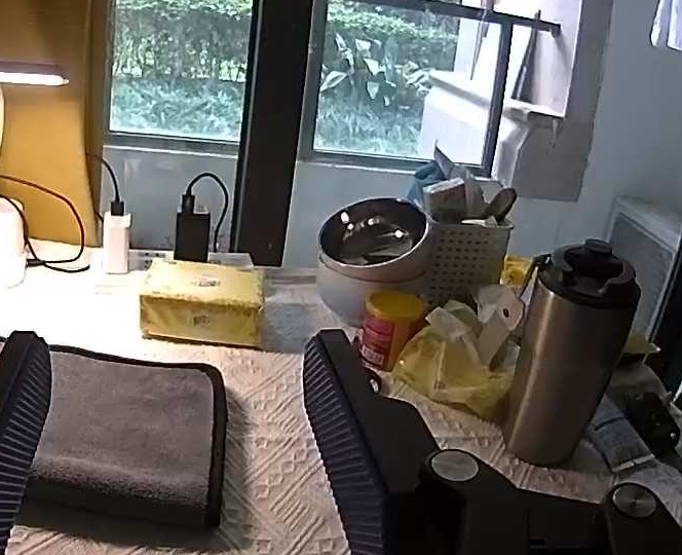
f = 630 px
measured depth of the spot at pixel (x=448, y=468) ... 9 cm
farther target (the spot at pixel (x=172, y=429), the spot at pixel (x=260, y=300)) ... the spot at pixel (x=260, y=300)
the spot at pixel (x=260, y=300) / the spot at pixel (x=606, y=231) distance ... 230 cm
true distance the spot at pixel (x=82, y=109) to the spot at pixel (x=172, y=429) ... 37 cm
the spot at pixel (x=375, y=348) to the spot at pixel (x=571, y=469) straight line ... 22 cm
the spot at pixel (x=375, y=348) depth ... 61 cm
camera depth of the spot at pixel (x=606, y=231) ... 255 cm
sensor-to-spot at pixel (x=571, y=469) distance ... 50 cm
